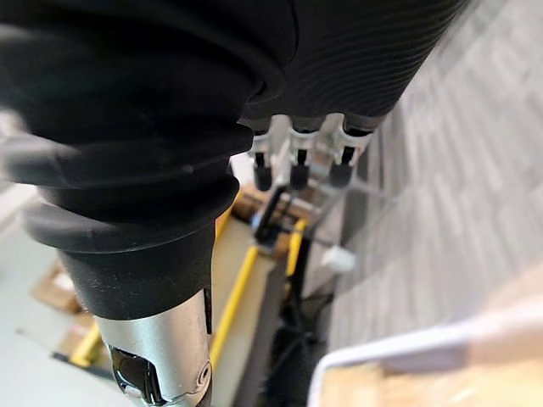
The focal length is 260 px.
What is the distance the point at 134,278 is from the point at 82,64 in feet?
0.150

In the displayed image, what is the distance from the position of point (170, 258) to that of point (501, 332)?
0.244m

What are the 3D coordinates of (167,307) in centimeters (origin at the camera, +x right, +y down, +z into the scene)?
(-2.7, 2.6, 7.1)

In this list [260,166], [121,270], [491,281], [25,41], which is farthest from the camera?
[491,281]

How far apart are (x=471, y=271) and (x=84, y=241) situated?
999mm

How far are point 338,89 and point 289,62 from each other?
0.80 inches

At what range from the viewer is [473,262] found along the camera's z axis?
0.785 meters

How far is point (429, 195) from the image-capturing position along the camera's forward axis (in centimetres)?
106.8

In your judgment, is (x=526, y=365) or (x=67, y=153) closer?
(x=67, y=153)

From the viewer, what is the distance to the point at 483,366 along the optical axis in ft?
0.621

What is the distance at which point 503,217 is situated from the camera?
75.6 cm

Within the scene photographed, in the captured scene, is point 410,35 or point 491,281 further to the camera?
point 491,281

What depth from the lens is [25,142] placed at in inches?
1.76

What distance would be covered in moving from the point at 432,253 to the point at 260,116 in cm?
105.1

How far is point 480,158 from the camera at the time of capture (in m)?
0.905

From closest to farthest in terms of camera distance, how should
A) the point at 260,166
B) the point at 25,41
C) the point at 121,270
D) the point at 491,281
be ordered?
the point at 25,41 → the point at 121,270 → the point at 260,166 → the point at 491,281

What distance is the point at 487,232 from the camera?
78.2cm

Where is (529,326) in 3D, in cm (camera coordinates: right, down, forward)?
(18.0, 7.7, 17.2)

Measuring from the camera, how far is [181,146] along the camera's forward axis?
0.050 metres

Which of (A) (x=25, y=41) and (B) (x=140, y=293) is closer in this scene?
(A) (x=25, y=41)

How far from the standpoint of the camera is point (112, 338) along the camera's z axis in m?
0.070

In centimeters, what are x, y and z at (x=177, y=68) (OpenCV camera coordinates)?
(-1.5, -2.5, 4.4)
